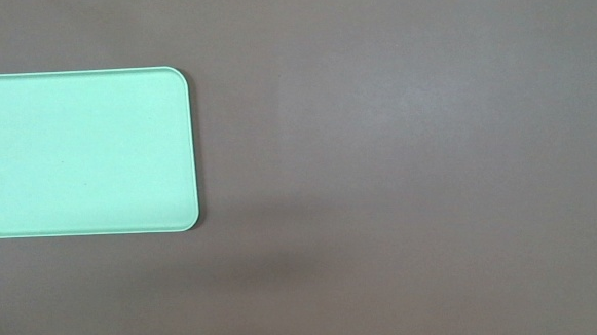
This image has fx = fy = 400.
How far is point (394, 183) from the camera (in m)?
0.649
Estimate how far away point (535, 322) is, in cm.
67.8
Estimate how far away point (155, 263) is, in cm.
68.3
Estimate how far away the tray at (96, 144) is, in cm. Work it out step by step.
Actual size ≈ 26.7 cm
Edges: (92, 71), (99, 233)
Size in the image = √((99 − 92)² + (233 − 71)²) = 162 px
Depth = focal length × actual size / size in the image = 400 × 26.7 / 162 = 65.9 cm
